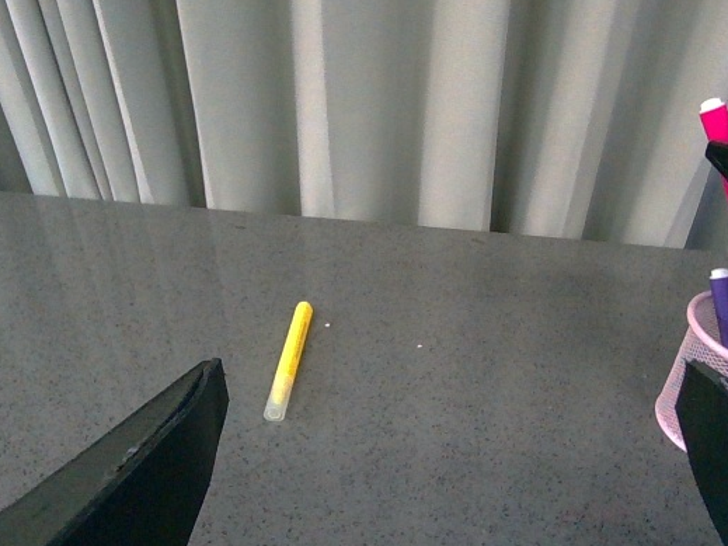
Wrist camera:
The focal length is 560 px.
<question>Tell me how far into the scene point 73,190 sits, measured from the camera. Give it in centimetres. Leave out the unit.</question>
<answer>71.9</answer>
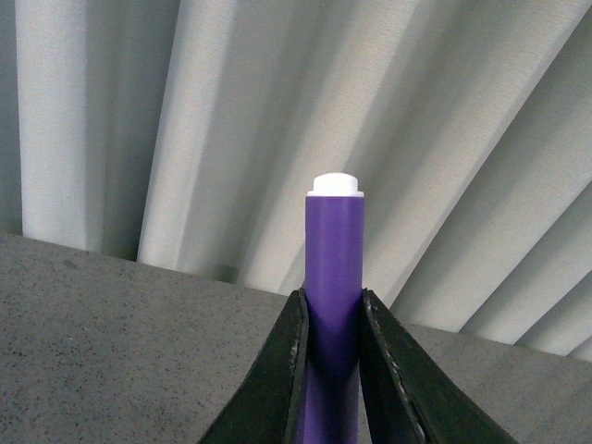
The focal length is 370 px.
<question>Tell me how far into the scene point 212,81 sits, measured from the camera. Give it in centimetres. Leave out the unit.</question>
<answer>30.9</answer>
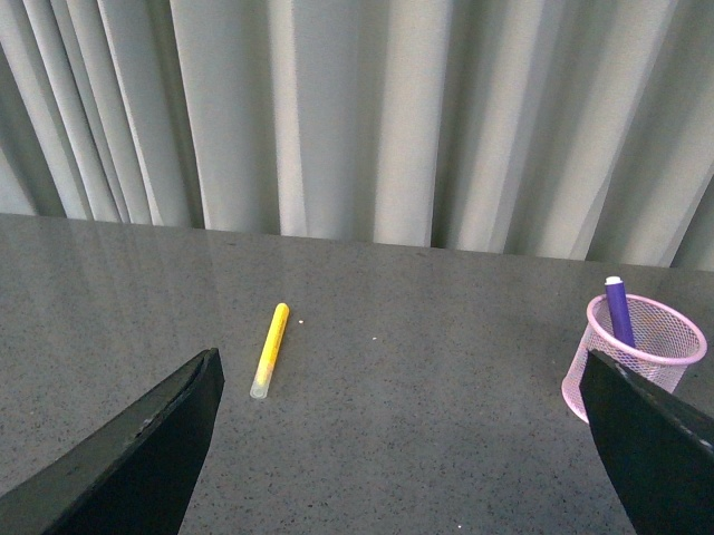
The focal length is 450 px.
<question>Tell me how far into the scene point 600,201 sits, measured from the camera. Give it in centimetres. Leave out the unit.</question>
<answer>61.6</answer>
